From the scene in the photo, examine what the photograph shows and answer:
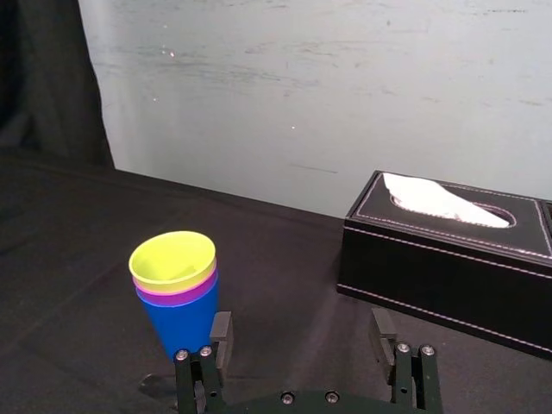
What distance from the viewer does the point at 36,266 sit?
40.9cm

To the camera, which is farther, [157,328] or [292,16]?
[292,16]

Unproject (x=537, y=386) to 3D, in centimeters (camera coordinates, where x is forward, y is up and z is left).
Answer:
(27.5, -14.2, -21.1)

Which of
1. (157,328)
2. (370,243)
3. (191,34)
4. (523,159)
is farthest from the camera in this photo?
(191,34)

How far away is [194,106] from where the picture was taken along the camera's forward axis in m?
0.841

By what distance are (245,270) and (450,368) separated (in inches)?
8.99

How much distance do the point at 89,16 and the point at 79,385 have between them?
36.53 inches

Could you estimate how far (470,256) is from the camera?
0.282 meters

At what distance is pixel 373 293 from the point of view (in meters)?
0.346

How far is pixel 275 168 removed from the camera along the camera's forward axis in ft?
2.672

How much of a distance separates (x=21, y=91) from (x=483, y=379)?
101.2 cm

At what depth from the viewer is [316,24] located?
627mm

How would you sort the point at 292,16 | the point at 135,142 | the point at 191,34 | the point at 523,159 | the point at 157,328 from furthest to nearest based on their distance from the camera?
1. the point at 135,142
2. the point at 191,34
3. the point at 292,16
4. the point at 523,159
5. the point at 157,328

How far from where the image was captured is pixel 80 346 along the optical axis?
1.020 ft

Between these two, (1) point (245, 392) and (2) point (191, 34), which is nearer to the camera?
(1) point (245, 392)

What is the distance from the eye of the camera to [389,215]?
0.323m

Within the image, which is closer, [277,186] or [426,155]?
[426,155]

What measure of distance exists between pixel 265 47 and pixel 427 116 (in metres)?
0.348

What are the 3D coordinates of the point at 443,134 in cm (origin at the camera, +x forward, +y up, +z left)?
(61.3, 14.2, -29.8)

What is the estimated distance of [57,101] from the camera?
2.699 ft

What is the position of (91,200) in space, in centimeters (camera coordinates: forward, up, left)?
(55.1, 2.0, 30.6)

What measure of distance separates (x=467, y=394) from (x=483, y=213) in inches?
6.17

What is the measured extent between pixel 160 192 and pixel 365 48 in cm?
44.2
